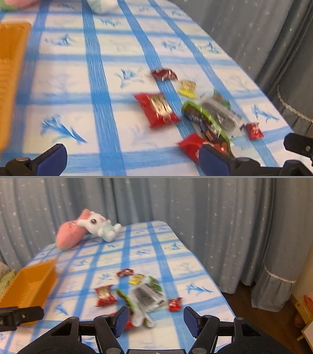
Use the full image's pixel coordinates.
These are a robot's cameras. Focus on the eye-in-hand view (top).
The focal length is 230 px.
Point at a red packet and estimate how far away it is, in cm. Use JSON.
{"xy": [156, 109], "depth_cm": 30.9}
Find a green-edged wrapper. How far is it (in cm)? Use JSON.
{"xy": [201, 121], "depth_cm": 30.5}
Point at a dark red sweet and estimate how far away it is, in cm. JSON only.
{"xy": [163, 74], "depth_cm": 40.1}
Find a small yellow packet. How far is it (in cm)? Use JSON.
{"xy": [188, 87], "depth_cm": 39.2}
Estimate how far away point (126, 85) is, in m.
0.381
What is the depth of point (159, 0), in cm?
79.7
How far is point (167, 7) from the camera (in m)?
0.746
